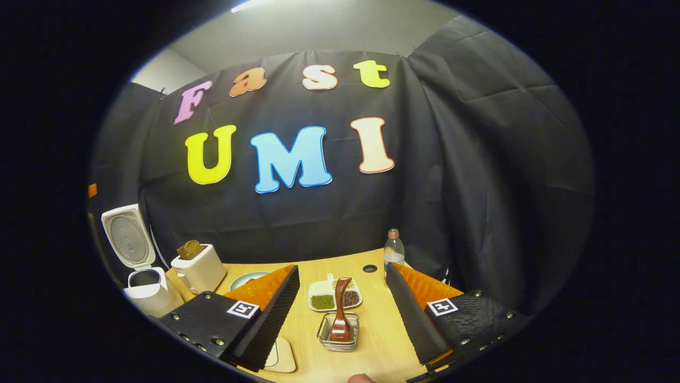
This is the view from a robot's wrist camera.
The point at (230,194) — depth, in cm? 73.4
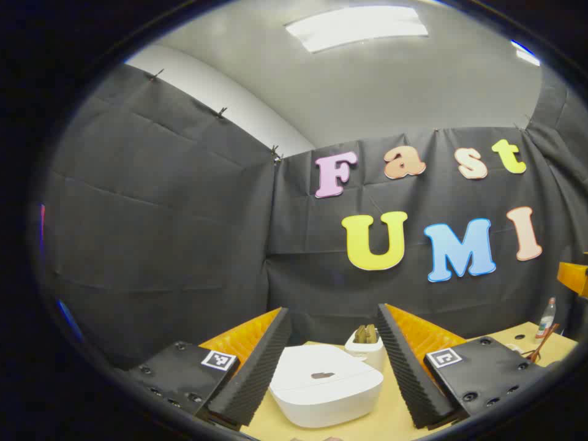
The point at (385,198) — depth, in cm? 101.0
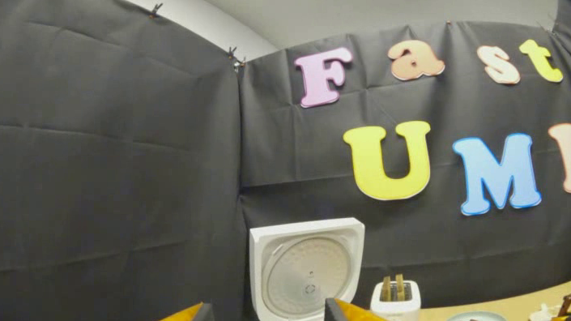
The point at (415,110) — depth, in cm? 98.2
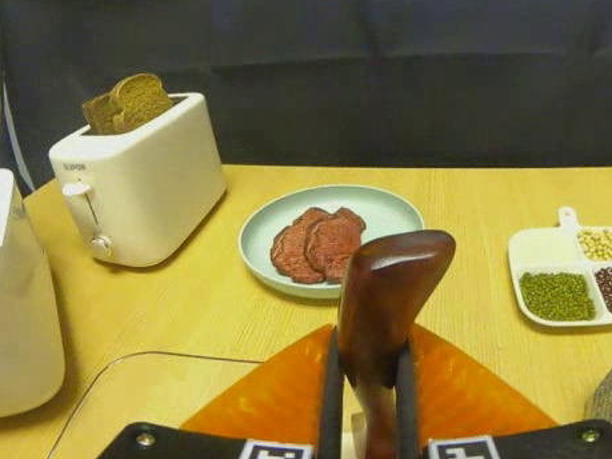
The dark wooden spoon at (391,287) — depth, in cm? 10.4
